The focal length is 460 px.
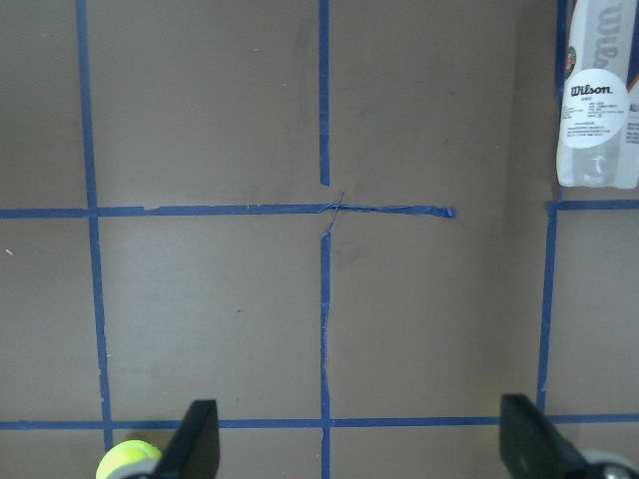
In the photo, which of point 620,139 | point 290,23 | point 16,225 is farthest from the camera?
point 16,225

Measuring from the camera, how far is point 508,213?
49.1 cm

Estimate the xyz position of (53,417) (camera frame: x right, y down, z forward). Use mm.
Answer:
(-306, 203, 527)

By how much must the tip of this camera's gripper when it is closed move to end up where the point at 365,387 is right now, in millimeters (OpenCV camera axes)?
(38, 108, 358)

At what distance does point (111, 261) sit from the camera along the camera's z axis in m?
0.501

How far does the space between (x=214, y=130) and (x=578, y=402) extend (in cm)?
49.9

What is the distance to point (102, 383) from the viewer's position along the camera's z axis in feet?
1.707

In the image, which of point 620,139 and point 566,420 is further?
point 566,420

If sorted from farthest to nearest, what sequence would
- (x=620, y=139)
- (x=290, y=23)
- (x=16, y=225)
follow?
(x=16, y=225) > (x=290, y=23) > (x=620, y=139)

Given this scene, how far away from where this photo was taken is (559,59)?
0.470 m

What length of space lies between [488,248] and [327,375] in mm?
223

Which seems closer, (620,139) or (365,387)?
(620,139)

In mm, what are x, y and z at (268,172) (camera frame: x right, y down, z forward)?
(-56, -71, 486)

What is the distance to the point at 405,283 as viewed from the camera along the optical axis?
501 millimetres

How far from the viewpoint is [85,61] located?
47.1 centimetres

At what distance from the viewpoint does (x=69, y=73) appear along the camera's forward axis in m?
0.473

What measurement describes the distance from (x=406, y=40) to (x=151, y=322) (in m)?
0.402

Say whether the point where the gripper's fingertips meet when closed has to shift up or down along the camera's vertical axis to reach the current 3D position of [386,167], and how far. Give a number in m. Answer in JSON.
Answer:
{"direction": "up", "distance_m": 0.133}

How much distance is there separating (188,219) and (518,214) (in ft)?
1.147

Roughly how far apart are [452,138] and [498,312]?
19.5cm

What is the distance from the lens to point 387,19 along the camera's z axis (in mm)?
464

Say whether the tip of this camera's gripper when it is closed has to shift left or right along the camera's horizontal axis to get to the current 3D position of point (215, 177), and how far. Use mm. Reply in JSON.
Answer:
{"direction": "left", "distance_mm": 123}

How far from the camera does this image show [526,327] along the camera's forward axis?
507 millimetres

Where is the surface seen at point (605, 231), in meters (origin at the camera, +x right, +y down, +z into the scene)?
(0.302, -0.009, 0.493)

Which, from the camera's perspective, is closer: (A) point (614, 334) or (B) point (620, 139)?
(B) point (620, 139)

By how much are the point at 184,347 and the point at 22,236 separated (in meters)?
0.211

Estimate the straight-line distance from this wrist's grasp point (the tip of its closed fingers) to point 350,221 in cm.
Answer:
34.2
